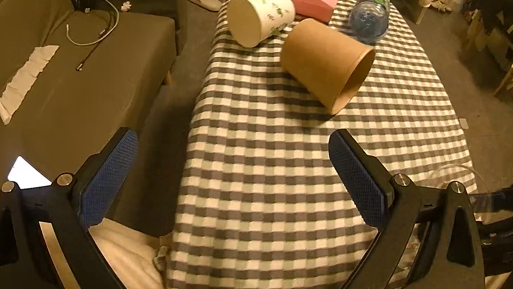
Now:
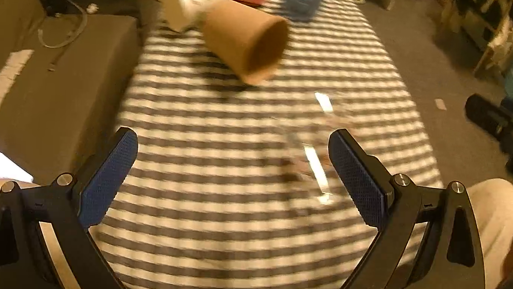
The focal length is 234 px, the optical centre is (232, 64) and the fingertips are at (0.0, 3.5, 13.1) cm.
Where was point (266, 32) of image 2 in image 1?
[359, 62]
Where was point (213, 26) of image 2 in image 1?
[295, 47]
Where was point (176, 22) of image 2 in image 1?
[245, 36]
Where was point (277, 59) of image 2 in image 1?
[358, 86]
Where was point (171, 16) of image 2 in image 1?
[238, 28]
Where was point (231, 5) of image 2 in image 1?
[316, 26]
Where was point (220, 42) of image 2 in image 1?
[301, 65]
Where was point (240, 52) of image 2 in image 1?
[328, 80]
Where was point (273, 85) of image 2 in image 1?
[351, 113]
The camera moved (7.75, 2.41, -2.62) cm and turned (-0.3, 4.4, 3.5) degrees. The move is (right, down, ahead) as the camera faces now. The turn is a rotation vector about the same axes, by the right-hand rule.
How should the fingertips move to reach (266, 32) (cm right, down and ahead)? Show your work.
Match in image 1: (359, 62)
Lens distortion: too large to triangulate
Estimated depth ≈ 30.8 cm
Right of the camera = (x − centre x) × depth ÷ focal length = (266 − 232) × 30.8 ÷ 234 = 4.5 cm
Down from the camera = (y − centre y) × depth ÷ focal length = (32 − 64) × 30.8 ÷ 234 = -4.2 cm
From the fingertips = (right, down, depth) − fingertips = (4.5, -4.2, 30.8) − (0.0, 3.5, 13.1) = (4.5, -7.7, 17.7) cm
Would the fingertips close on that exact spot? no
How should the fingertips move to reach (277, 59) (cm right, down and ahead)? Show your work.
Match in image 1: (358, 86)
Lens distortion: too large to triangulate
Estimated depth ≈ 31.1 cm
Right of the camera = (x − centre x) × depth ÷ focal length = (277 − 232) × 31.1 ÷ 234 = 6.0 cm
Down from the camera = (y − centre y) × depth ÷ focal length = (59 − 64) × 31.1 ÷ 234 = -0.7 cm
From the fingertips = (right, down, depth) − fingertips = (6.0, -0.7, 31.1) − (0.0, 3.5, 13.1) = (6.0, -4.2, 18.0) cm
Would the fingertips close on that exact spot? no
